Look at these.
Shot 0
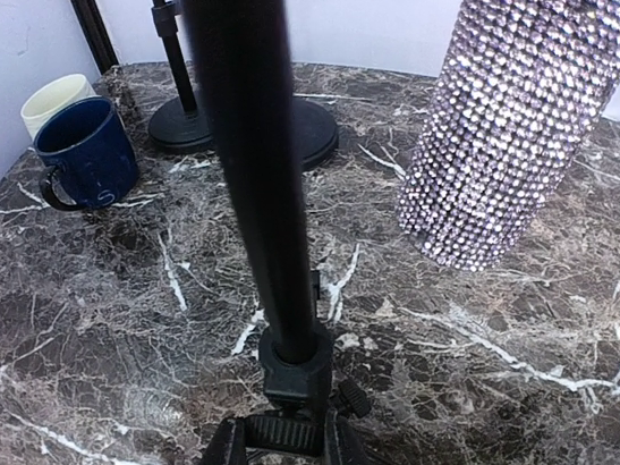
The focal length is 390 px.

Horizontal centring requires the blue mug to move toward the right.
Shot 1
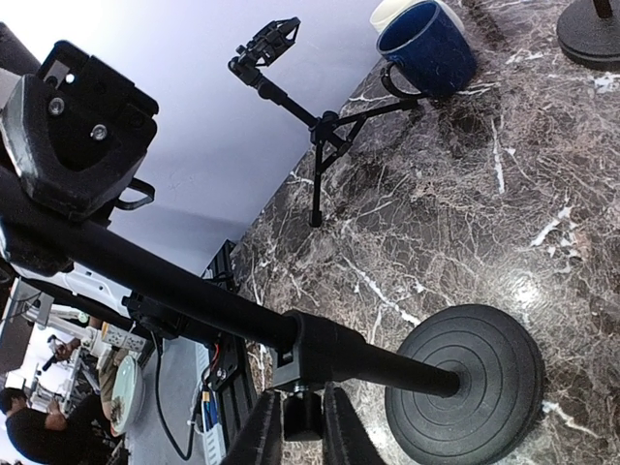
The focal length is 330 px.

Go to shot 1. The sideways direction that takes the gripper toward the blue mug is right.
